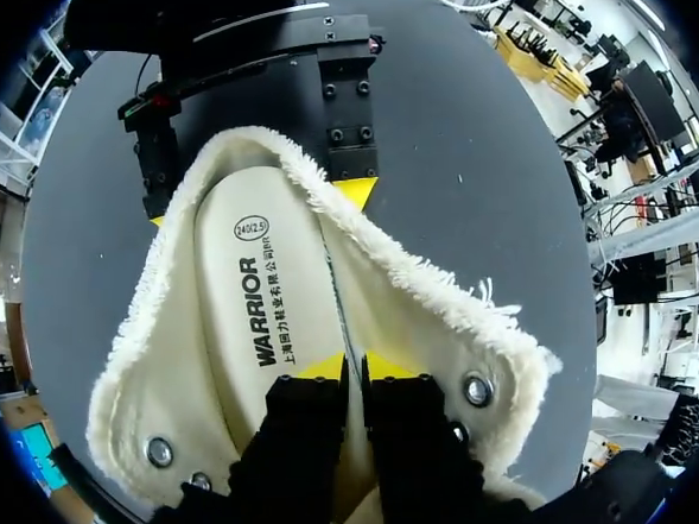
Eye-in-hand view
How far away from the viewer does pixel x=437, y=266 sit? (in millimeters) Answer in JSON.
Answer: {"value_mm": 137}
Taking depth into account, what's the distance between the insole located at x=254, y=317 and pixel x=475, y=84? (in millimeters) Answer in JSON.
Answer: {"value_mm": 252}
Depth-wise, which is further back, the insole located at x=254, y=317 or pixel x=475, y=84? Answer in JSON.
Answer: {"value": "pixel x=475, y=84"}
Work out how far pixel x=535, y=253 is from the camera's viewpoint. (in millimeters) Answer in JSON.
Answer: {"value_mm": 146}
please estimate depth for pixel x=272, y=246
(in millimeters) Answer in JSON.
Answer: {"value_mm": 107}
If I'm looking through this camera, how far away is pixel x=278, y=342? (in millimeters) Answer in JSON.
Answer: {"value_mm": 104}
